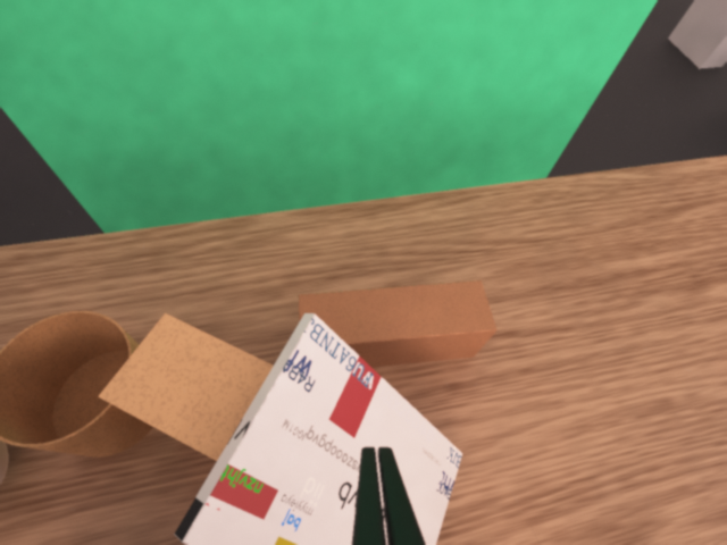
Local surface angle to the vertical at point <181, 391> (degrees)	90
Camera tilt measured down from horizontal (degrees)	59
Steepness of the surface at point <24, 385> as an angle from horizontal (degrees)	88
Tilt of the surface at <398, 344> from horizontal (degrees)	89
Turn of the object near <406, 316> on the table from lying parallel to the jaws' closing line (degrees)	7
